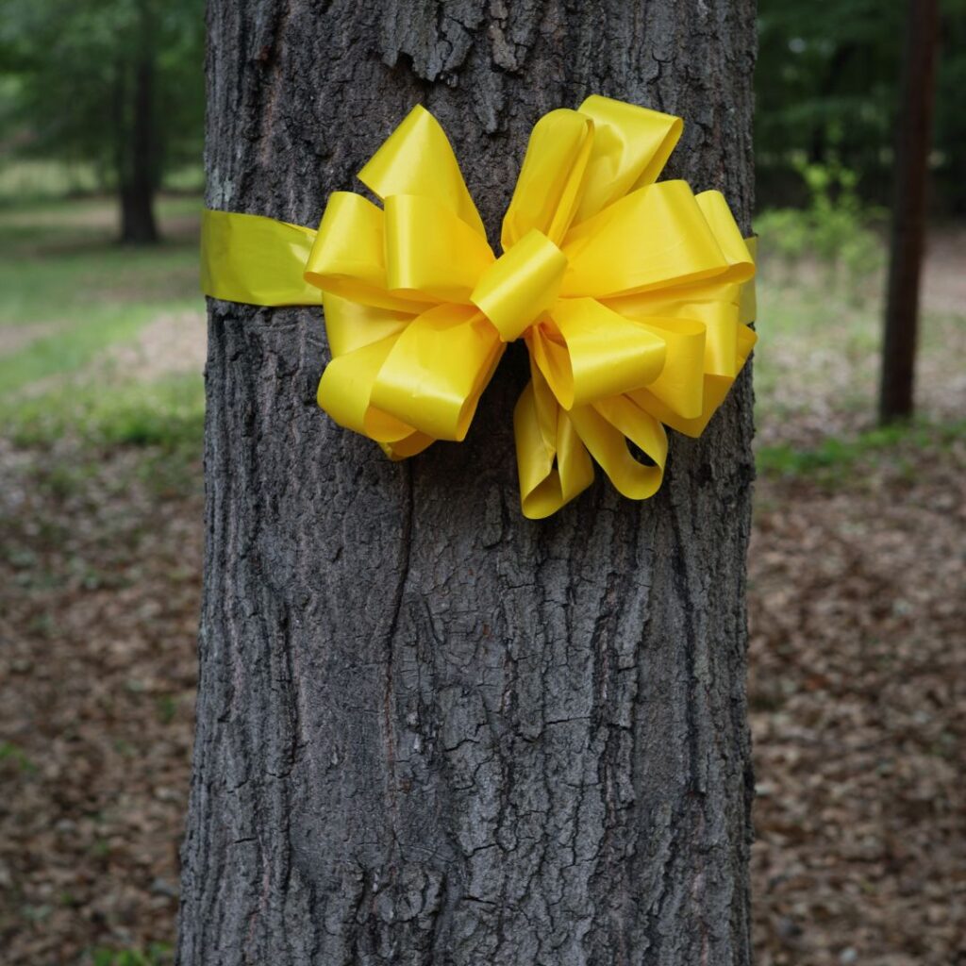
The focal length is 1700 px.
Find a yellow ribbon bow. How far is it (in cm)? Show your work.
Position in the image: (550, 285)
Edge pixels: (202, 266), (751, 320)
Span in the image = √((751 - 202)² + (320 - 266)²) = 552 px
True span ≈ 35.0 cm
Distance = focal length · true span / span in the image = 1700 · 35.0 / 552 = 107.8 cm
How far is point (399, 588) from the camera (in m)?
1.169
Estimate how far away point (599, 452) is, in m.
1.092
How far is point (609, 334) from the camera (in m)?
1.046
